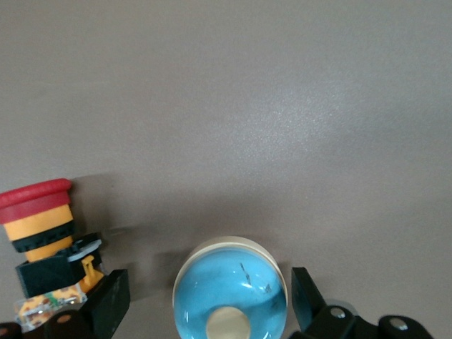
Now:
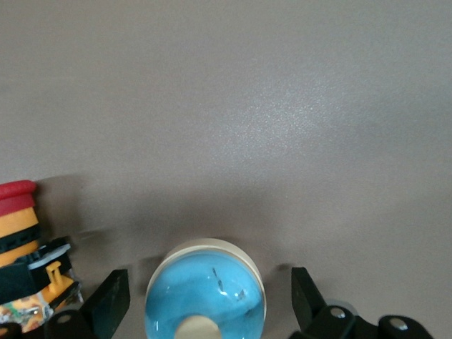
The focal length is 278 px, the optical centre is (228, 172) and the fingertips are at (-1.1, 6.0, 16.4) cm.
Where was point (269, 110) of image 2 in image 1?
[291, 115]
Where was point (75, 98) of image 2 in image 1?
[108, 101]
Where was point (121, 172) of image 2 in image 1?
[149, 172]
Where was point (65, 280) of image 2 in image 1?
[97, 274]
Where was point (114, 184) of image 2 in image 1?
[142, 184]
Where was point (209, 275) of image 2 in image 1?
[236, 269]
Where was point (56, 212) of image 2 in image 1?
[89, 209]
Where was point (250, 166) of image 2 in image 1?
[272, 168]
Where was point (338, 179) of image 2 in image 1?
[355, 182]
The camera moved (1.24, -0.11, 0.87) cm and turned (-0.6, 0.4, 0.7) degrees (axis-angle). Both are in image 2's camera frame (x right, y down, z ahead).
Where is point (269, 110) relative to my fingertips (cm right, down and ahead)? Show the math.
Match in image 1: (291, 115)
Lens distortion: small
Without the rotation = (291, 115) rotated by (0.6, -0.4, -0.7) degrees = (288, 111)
Disparity in x = 288 − 269 = 19 px
Pixels from centre = 288 − 228 = 60 px
Depth = (focal length × move right − pixels from centre × move ahead) ÷ disparity = (278 × 1.24 − 60 × 0.87) ÷ 19 = (344.72 − 52.2) ÷ 19 = 292.52 ÷ 19 = 15.4 cm
Right of the camera = (x − centre x) × depth ÷ focal length = (269 − 228) × 15.4 ÷ 278 = 2.3 cm
Down from the camera = (y − centre y) × depth ÷ focal length = (110 − 172) × 15.4 ÷ 278 = -3.4 cm
Offset = (right, down, depth) − fingertips = (2.3, -3.4, 15.4) − (-1.1, 6.0, 16.4) = (3.4, -9.4, -1.0) cm
Between the fingers? no
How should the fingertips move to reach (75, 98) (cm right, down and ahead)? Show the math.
Match in image 1: (108, 101)
Lens distortion: small
Without the rotation = (108, 101) rotated by (0.6, -0.4, -0.7) degrees = (104, 99)
Disparity in x = 104 − 75 = 29 px
Pixels from centre = 104 − 228 = -124 px
Depth = (focal length × move right − pixels from centre × move ahead) ÷ disparity = (278 × 1.24 − (-124) × 0.87) ÷ 29 = (344.72 − (-107.88)) ÷ 29 = 452.6 ÷ 29 = 15.6 cm
Right of the camera = (x − centre x) × depth ÷ focal length = (75 − 228) × 15.6 ÷ 278 = -8.6 cm
Down from the camera = (y − centre y) × depth ÷ focal length = (98 − 172) × 15.6 ÷ 278 = -4.2 cm
Offset = (right, down, depth) − fingertips = (-8.6, -4.2, 15.6) − (-1.1, 6.0, 16.4) = (-7.5, -10.2, -0.8) cm
Between the fingers? no
